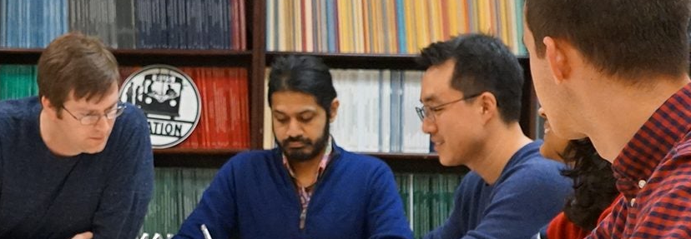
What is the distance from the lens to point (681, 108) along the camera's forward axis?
1036 mm

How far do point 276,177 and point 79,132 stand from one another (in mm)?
662

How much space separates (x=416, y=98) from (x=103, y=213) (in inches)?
50.1

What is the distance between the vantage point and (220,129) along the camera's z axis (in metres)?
3.50

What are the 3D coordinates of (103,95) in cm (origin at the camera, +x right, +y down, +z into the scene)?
(-66, -7, 267)

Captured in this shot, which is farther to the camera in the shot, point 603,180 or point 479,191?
point 479,191

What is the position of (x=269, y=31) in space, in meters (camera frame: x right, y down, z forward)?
(-0.27, -0.31, 3.45)

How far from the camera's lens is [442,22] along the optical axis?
3.52m

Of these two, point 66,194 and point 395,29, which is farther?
point 395,29

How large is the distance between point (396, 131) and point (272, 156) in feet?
1.92

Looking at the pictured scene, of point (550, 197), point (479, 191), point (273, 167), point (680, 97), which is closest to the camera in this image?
point (680, 97)

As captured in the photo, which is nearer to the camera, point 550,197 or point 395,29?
point 550,197

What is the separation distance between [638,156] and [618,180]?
5cm

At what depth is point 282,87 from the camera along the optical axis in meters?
3.04

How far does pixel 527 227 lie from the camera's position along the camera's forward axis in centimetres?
217

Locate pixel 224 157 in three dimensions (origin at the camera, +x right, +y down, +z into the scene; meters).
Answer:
(-0.44, 0.14, 3.58)

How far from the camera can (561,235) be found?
178cm

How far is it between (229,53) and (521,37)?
1016 mm

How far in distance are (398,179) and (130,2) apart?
114cm

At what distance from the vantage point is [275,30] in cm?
345

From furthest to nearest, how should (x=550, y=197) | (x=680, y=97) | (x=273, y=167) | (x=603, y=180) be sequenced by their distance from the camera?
(x=273, y=167)
(x=550, y=197)
(x=603, y=180)
(x=680, y=97)

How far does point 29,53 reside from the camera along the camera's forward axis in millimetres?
3378

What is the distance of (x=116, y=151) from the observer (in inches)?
110
